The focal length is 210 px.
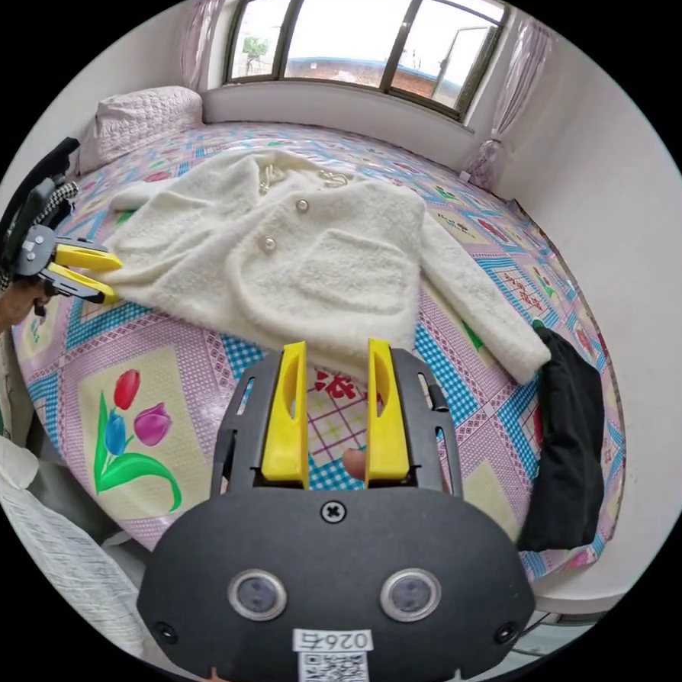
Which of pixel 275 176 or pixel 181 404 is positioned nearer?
pixel 181 404

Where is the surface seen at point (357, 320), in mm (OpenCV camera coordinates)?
(18, -23, 238)

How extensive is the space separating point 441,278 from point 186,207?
47.3 cm

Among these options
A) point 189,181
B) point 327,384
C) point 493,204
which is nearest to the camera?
point 327,384

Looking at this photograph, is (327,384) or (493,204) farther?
(493,204)

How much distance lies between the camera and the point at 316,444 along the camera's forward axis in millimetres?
194

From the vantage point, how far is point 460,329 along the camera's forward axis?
0.320m

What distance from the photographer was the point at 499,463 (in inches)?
8.58

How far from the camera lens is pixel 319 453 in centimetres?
19.1

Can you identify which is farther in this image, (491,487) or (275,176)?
(275,176)

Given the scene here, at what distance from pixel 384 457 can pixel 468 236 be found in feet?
2.280

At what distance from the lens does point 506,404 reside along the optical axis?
266mm

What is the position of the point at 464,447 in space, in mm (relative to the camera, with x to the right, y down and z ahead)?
(153, 130, 222)

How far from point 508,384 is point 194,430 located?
16.79 inches

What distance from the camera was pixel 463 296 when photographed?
0.331 metres

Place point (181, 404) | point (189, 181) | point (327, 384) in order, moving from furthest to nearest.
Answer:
point (189, 181), point (327, 384), point (181, 404)

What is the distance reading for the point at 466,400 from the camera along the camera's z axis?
25.6cm

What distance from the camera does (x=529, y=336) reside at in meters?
0.285

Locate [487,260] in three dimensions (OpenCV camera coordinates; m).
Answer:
(0.398, -0.223, 0.489)

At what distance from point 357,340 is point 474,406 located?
19.0 cm

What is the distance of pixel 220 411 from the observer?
172 mm

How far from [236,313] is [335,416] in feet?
0.499

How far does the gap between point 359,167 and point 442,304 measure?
0.686 m
